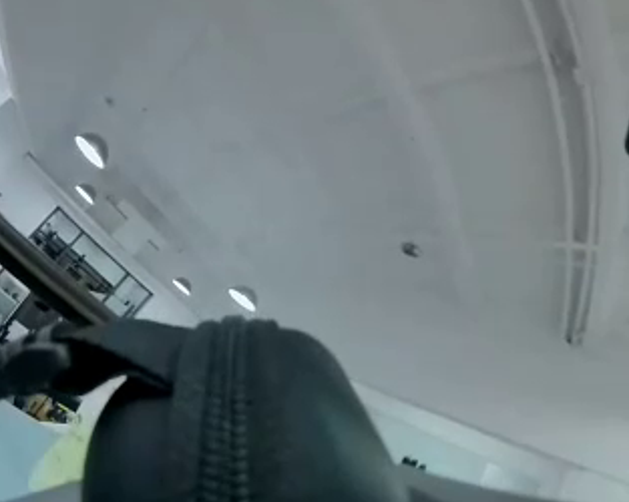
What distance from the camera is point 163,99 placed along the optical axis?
364.5cm

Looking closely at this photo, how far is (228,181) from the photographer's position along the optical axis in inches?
176.07

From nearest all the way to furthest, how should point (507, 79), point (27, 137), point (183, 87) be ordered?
point (507, 79) < point (183, 87) < point (27, 137)

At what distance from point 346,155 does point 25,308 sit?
811.7cm

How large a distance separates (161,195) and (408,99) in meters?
4.72

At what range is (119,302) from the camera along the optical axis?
6.59 m

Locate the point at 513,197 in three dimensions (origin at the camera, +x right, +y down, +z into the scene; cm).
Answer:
(178.3, -52.8, 260.4)

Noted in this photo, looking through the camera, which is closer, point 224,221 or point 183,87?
point 183,87

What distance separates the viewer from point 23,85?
9.927 feet

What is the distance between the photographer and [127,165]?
203.77 inches

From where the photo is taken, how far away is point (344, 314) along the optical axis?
481.3 centimetres

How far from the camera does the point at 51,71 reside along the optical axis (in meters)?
3.07

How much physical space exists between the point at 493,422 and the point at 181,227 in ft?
20.32

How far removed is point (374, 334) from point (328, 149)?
2583mm

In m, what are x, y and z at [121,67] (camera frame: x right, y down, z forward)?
(-2.389, -2.560, 3.346)

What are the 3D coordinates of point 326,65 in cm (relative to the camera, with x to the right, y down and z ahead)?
(14.6, -169.0, 266.6)

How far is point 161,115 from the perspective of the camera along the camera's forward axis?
390.2 cm

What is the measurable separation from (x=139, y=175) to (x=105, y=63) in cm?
232.3

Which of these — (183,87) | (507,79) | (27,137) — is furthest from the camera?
(27,137)

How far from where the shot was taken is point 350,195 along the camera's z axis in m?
3.71

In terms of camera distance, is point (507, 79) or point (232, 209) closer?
point (507, 79)

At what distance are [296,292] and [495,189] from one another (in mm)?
3871

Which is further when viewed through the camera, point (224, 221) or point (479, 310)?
point (224, 221)
